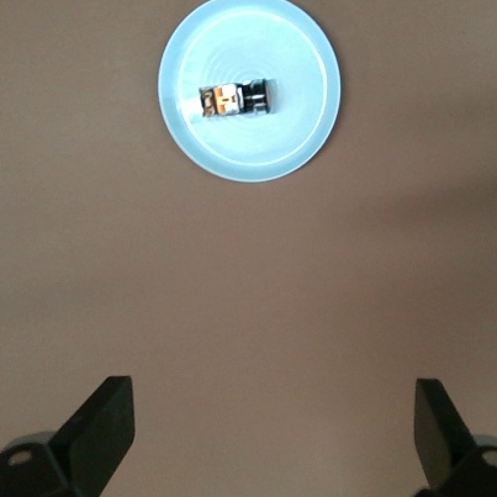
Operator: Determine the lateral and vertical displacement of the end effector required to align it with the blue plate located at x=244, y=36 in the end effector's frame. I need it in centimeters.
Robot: 5.0 left, 22.1 up
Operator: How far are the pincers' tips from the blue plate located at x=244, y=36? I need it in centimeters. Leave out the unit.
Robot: 40.3
